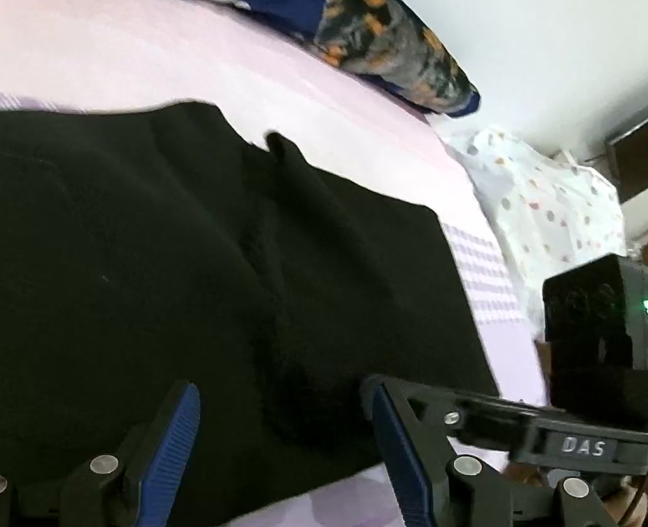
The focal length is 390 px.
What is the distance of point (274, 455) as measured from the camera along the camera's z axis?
0.559 feet

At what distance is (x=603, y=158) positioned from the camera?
1280mm

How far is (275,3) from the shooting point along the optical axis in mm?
374

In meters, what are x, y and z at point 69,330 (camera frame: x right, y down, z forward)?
(-0.103, 0.026, 0.133)

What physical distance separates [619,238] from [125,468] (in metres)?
1.599

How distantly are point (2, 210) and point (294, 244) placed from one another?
0.172m

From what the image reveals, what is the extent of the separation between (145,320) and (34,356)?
0.055 meters

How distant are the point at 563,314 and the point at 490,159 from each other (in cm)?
84.3

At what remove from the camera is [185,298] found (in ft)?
0.596

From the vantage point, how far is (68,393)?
120 millimetres

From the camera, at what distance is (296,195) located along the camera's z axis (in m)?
0.260

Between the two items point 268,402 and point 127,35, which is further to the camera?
point 127,35

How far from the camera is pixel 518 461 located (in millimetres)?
118

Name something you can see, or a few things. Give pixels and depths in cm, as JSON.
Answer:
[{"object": "black pants", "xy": [79, 263], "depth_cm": 14.8}]

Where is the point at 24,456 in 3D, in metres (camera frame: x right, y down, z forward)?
(-0.105, 0.068, 0.095)

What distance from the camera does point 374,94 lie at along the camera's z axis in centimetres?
56.2

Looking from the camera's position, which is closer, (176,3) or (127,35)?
(127,35)

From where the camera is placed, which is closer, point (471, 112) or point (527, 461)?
point (527, 461)
